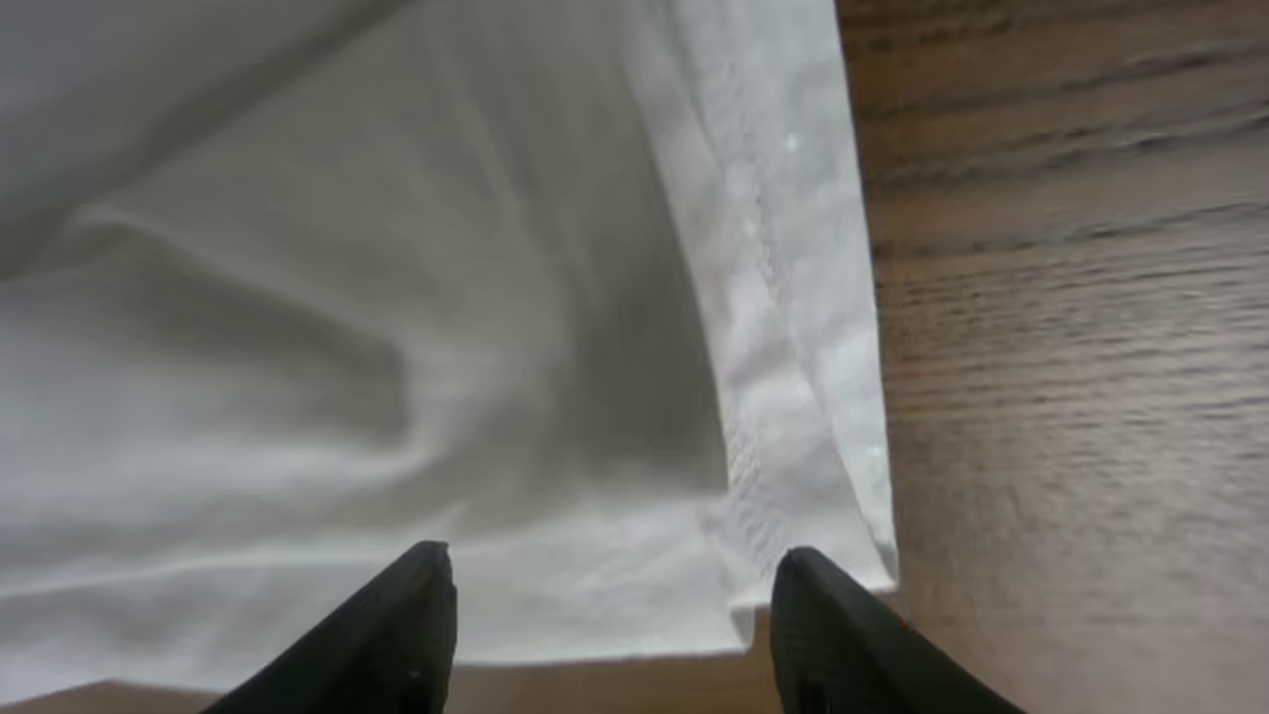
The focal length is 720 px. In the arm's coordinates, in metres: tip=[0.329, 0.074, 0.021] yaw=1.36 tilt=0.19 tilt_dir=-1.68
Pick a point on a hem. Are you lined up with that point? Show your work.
Hem: at (764, 253)
Going straight down, the gripper lands at: (641, 466)
Offset right in the image ≈ 0.016 m
Offset up in the image ≈ 0.038 m
Image right, in the arm's axes = (cos(yaw), sin(yaw)) = (cos(1.36), sin(1.36)) = (0.209, 0.978)
Image up, in the arm's axes = (-sin(yaw), cos(yaw)) = (-0.978, 0.209)
Move = offset right * image right + offset up * image up = 0.016 * (0.209, 0.978) + 0.038 * (-0.978, 0.209) = (-0.034, 0.024) m
Goal = tip + move = (0.329, 0.074) + (-0.034, 0.024) = (0.295, 0.098) m
Distance to move = sqrt((-0.034)^2 + 0.024^2) = 0.042 m
Lined up (within 0.02 m)? 0.042 >= 0.02, so no
